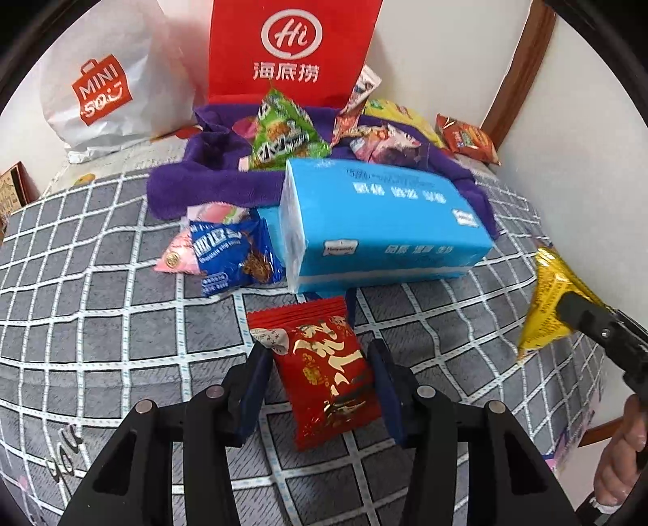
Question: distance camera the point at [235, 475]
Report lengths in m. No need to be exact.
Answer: roughly 0.09 meters

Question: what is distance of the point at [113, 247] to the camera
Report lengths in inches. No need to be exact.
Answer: roughly 6 inches

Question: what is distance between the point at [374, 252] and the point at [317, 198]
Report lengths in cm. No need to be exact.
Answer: roughly 5 centimeters

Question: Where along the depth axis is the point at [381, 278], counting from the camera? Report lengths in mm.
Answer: roughly 172 millimeters

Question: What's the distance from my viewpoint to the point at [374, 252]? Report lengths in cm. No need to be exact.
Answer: roughly 14 centimeters

